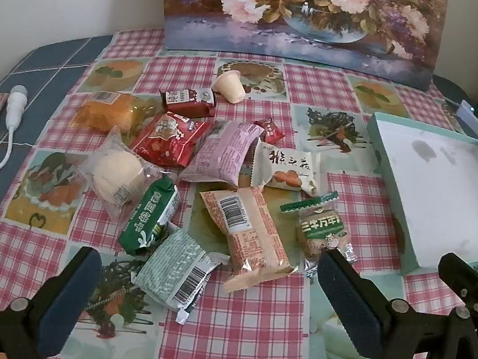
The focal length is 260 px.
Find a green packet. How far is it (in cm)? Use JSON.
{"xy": [145, 228], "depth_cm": 21.9}
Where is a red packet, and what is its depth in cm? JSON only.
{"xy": [166, 142], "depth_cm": 28.7}
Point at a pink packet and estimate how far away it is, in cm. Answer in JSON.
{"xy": [218, 161], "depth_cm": 26.4}
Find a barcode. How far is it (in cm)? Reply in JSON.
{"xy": [232, 206], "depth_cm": 23.9}
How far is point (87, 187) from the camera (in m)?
0.29
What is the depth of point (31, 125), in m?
0.37
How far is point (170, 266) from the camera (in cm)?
21.1
